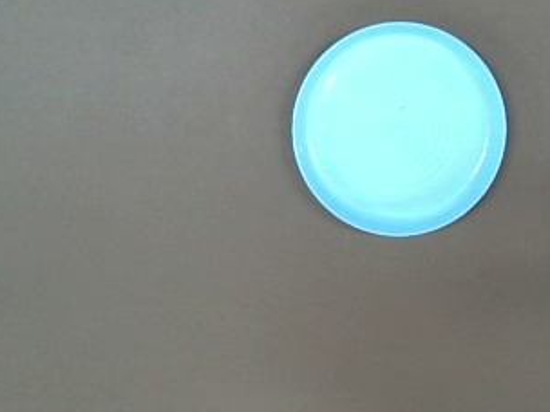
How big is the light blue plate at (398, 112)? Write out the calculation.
Actual size ≈ 18.6 cm
Edges: (399, 22), (399, 235)
Apparent size = 235 - 22 = 213 px
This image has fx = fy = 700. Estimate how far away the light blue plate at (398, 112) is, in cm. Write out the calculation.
Depth = focal length × actual size / apparent size = 700 × 18.6 / 213 = 61.1 cm
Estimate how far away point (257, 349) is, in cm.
65.9
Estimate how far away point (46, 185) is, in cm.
63.8
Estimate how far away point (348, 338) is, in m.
0.656
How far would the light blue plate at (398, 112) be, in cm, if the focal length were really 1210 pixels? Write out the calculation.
Depth = focal length × actual size / apparent size = 1210 × 18.6 / 213 = 105.7 cm
